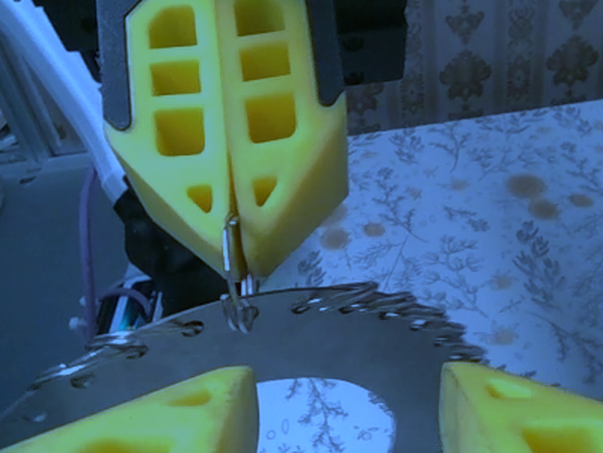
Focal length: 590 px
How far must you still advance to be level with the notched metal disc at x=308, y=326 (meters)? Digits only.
0.030
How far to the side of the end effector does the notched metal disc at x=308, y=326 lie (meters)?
0.008 left
